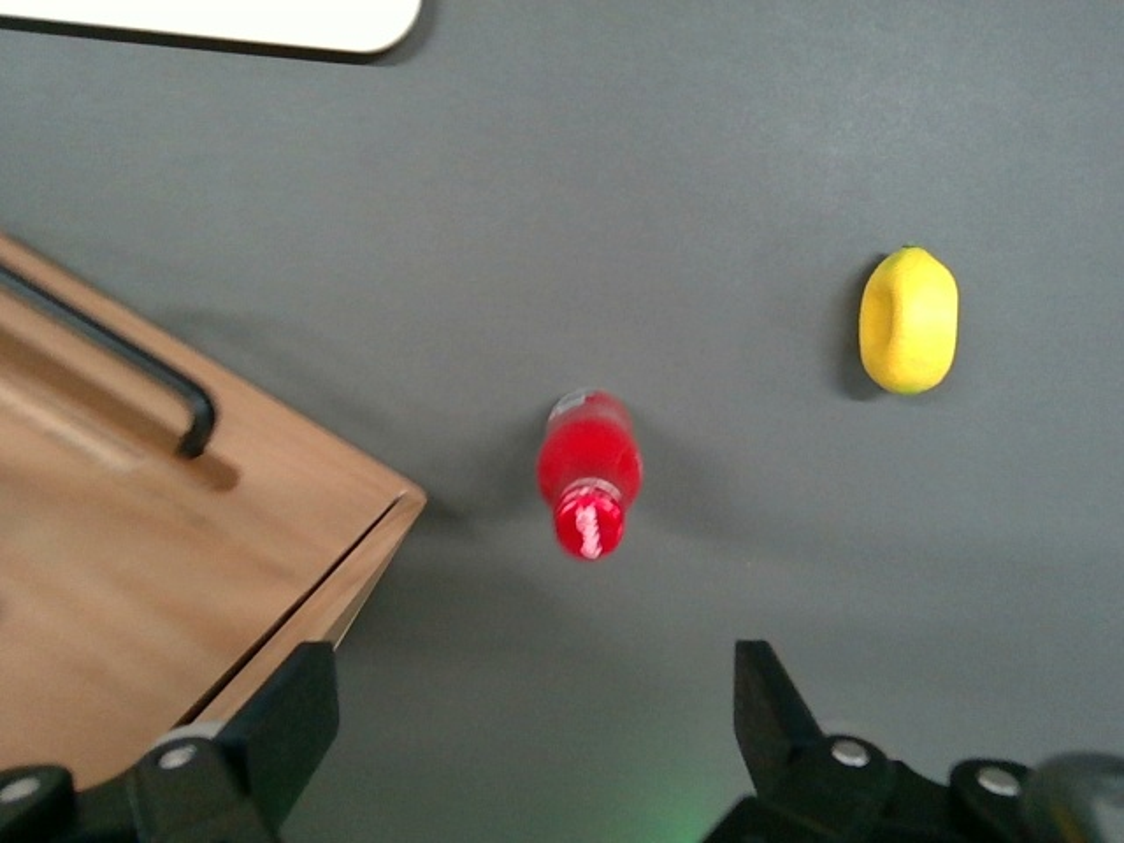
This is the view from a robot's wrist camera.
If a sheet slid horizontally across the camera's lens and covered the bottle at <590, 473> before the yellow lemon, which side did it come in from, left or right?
left
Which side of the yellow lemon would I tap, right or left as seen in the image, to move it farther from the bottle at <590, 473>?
left
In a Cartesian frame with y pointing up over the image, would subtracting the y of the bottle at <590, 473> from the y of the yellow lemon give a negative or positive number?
positive
